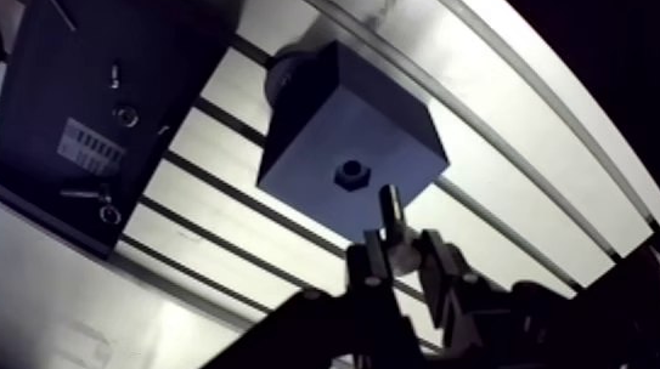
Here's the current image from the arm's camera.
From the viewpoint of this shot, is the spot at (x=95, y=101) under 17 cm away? no
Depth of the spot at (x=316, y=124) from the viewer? The photo places the spot at (x=316, y=124) at a depth of 22.7 cm.
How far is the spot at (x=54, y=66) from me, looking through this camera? From the lens, the spot at (x=54, y=66) is about 26.8 cm away.
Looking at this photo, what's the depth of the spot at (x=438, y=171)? The estimated depth of the spot at (x=438, y=171) from the camera is 24.4 cm.
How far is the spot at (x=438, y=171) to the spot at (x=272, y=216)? From the spot at (x=438, y=171) to the spot at (x=272, y=216) it is 15.4 cm.
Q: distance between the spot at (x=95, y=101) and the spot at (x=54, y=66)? Measured point to point, the spot at (x=95, y=101) and the spot at (x=54, y=66) are 4.0 cm apart.
